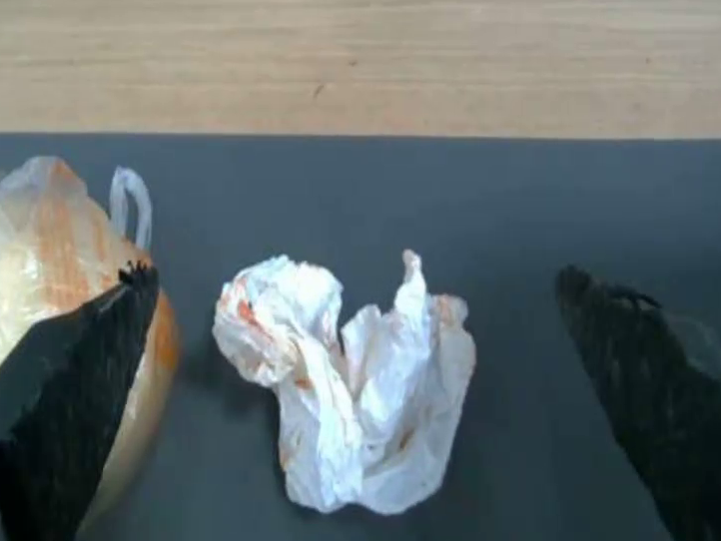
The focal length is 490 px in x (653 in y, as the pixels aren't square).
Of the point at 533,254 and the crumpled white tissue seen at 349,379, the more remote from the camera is the point at 533,254.
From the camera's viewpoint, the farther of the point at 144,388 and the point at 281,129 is the point at 281,129.
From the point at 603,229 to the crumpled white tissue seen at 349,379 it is 0.163 metres.
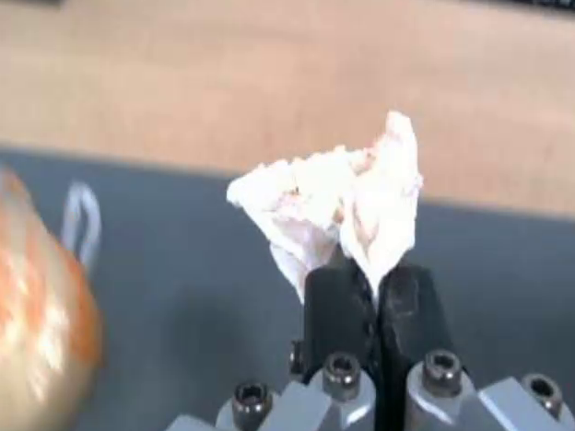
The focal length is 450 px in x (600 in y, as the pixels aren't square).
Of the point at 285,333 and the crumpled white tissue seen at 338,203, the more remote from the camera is the point at 285,333.
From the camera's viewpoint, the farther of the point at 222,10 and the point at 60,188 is the point at 222,10.
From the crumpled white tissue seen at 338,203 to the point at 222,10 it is 0.306 metres.
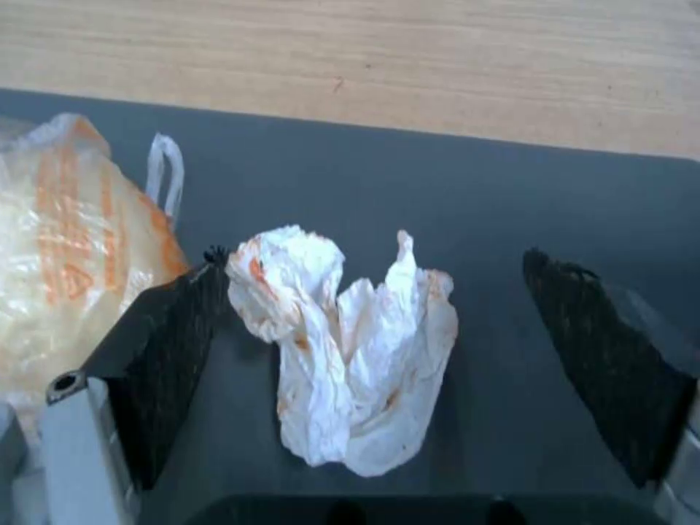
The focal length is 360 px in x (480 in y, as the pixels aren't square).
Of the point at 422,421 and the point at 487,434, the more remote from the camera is the point at 487,434.
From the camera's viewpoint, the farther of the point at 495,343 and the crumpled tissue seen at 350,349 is the point at 495,343.
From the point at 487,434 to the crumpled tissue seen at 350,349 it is 0.071 metres.
